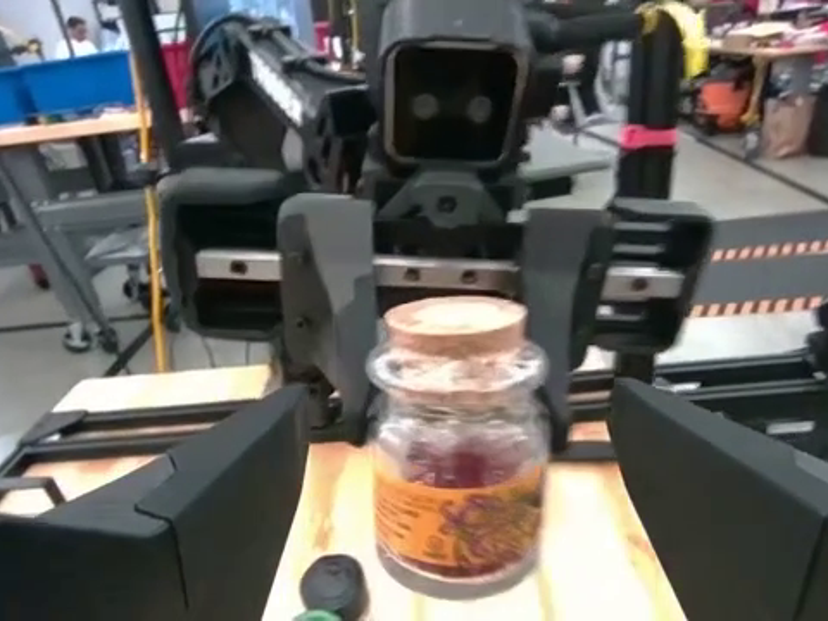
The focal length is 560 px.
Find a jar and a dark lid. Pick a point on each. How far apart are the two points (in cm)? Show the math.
Jar: pixel (451, 457), depth ~ 11.0 cm
Dark lid: pixel (325, 585), depth ~ 36.5 cm
Difference in the image plane ~ 16.2 cm
Depth difference = 36.5 - 11.0 = 25.5 cm
Distance = sqrt(difference in the image plane**2 + depth difference**2) = sqrt(16.2**2 + 25.5**2) = 30.2 cm
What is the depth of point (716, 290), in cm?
239.8
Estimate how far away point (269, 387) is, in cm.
76.0
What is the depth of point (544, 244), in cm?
17.1
